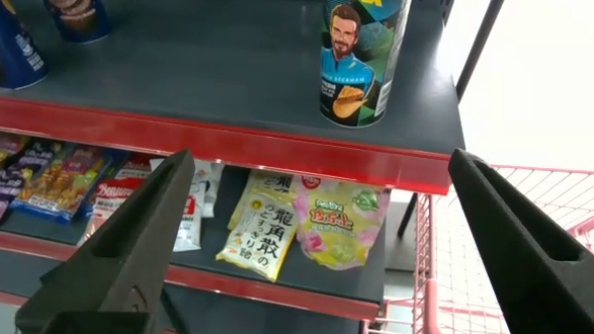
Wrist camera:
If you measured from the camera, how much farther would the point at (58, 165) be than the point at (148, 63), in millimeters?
About 406 millimeters.
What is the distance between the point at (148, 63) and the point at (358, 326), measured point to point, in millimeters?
It's about 875 millimeters.
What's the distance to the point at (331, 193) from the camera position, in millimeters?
Depth: 569 millimeters.
